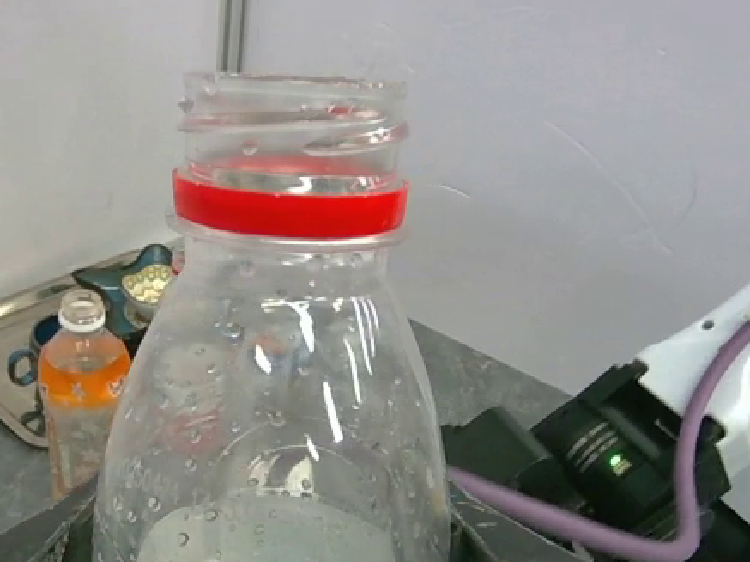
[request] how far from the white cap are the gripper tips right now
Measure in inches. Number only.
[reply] 13.2
